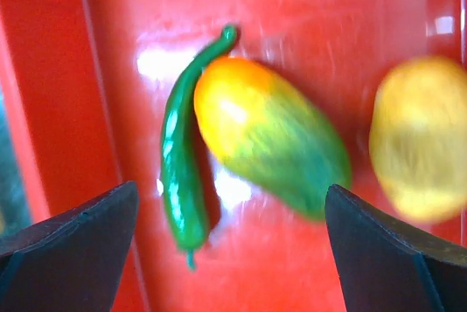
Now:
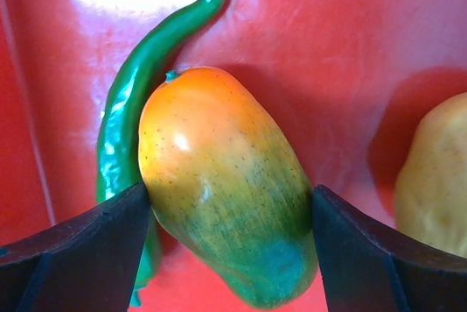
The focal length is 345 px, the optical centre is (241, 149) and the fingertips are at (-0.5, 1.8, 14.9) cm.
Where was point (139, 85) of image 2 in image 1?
[186, 94]
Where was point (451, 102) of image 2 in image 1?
[389, 77]
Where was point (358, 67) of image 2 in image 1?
[331, 63]
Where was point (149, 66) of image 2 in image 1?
[192, 81]
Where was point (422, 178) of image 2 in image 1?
[380, 122]
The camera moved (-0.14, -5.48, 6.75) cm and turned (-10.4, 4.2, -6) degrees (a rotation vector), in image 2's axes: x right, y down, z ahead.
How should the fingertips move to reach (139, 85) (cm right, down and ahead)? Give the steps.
Match in image 1: (186, 94)
Lens distortion: small
Corrected for the turn = (186, 94) rotated by (10.4, -4.2, 6) degrees = (166, 19)
Shift in y = 19 - 85 = -66 px
Pixels from centre = 19 - 149 = -130 px
Depth = (focal length * move down - pixels from centre * move ahead) / shift = (345 * (-5.48) - (-130) * 6.75) / (-66) = (-1890.6 - (-877.5)) / (-66) = -1013.1 / (-66) = 15.3 cm
Right of the camera = (x - centre x) * depth / focal length = (139 - 241) * 15.3 / 345 = -4.5 cm
Down from the camera = (y - centre y) * depth / focal length = (85 - 149) * 15.3 / 345 = -2.8 cm
From the fingertips = (right, down, depth) - fingertips = (-4.5, -2.8, 15.3) - (-0.5, 1.8, 14.9) = (-4.0, -4.6, 0.4) cm
Would closing now pinch that exact spot? no
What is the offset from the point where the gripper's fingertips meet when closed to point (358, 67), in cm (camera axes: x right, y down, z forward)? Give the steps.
Match in image 1: (331, 63)
Lens distortion: small
Corrected for the turn = (331, 63) rotated by (10.4, -4.2, 6) degrees = (321, 4)
Shift in y = 4 - 67 = -63 px
Pixels from centre = 4 - 149 = -145 px
Depth = (focal length * move down - pixels from centre * move ahead) / shift = (345 * (-5.48) - (-145) * 6.75) / (-63) = (-1890.6 - (-978.75)) / (-63) = -911.85 / (-63) = 14.5 cm
Right of the camera = (x - centre x) * depth / focal length = (358 - 241) * 14.5 / 345 = 4.9 cm
Down from the camera = (y - centre y) * depth / focal length = (67 - 149) * 14.5 / 345 = -3.4 cm
From the fingertips = (right, down, depth) - fingertips = (4.9, -3.4, 14.5) - (-0.5, 1.8, 14.9) = (5.4, -5.2, -0.4) cm
Would closing now pinch that exact spot? no
